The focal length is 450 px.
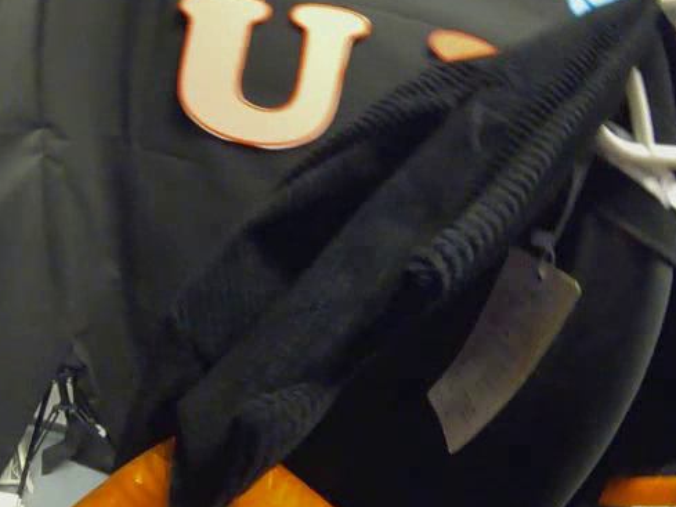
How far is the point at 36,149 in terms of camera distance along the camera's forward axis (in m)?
0.73

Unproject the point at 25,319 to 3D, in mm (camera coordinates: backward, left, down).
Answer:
(-756, 648, 171)

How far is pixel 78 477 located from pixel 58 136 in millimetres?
1096

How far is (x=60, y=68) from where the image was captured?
714 millimetres

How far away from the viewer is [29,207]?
0.73 metres

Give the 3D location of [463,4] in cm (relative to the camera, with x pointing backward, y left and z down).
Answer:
(-75.9, -30.5, -55.9)

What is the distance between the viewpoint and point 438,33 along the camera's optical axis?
0.77 m

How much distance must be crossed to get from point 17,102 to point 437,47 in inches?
33.16

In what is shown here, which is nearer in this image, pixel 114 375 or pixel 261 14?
pixel 261 14

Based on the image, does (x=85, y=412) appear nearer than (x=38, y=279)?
No

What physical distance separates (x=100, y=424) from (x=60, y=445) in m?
0.20

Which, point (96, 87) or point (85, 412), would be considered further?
point (85, 412)

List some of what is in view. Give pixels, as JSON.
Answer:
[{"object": "paper tag", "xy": [501, 346]}, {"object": "black knit garment", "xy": [407, 207]}]

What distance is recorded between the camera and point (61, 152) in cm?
78.0

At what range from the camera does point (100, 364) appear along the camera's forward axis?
3.229 feet

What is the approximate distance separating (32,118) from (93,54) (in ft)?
0.67

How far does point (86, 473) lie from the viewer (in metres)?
1.01

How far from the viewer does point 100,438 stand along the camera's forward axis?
1.03 meters
